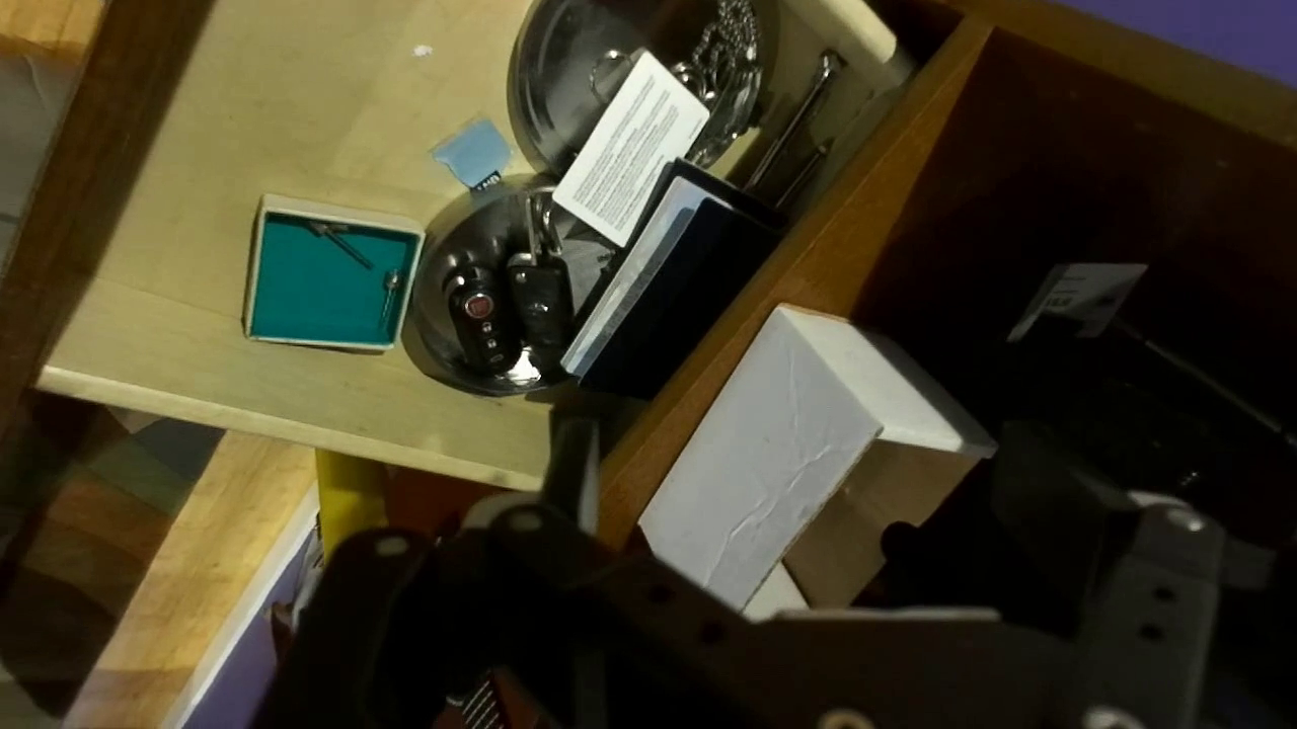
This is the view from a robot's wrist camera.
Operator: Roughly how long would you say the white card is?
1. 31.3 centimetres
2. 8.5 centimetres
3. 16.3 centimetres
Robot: 2
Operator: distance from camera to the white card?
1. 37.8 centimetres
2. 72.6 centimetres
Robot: 1
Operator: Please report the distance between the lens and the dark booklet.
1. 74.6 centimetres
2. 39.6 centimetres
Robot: 2
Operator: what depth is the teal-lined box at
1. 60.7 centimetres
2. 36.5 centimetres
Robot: 2
